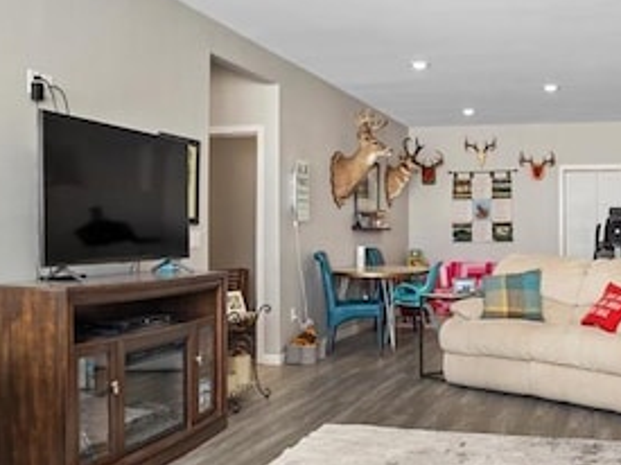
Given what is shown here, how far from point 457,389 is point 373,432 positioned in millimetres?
1265

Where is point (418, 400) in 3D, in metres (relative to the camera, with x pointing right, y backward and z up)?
(0.71, -4.60, -1.10)

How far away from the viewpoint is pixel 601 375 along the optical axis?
13.5 ft

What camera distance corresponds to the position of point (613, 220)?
305 inches

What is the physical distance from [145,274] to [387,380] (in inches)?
77.8

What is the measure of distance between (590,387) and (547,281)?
1.09 m

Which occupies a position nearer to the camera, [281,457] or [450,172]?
[281,457]

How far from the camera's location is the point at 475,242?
9.06 metres

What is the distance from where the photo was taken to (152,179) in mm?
3994

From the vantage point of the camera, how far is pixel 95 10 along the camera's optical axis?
403 centimetres

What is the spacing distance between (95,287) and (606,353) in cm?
282

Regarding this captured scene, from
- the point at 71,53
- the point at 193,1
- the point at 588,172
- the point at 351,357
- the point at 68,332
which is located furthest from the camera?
the point at 588,172

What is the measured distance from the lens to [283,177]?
6.06 metres

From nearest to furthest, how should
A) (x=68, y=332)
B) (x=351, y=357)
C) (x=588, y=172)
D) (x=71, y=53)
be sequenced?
(x=68, y=332)
(x=71, y=53)
(x=351, y=357)
(x=588, y=172)

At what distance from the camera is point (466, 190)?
9.09m

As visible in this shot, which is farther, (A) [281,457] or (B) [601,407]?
(B) [601,407]

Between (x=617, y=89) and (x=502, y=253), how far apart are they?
9.57ft

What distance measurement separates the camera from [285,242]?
610 centimetres

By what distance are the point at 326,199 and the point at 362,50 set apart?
5.49ft

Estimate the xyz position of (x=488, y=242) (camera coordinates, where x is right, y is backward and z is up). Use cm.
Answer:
(231, -901, -13)

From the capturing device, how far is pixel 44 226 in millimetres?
3339

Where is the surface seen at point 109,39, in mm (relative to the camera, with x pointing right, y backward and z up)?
(-1009, -4112, 1004)

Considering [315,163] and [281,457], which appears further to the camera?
[315,163]
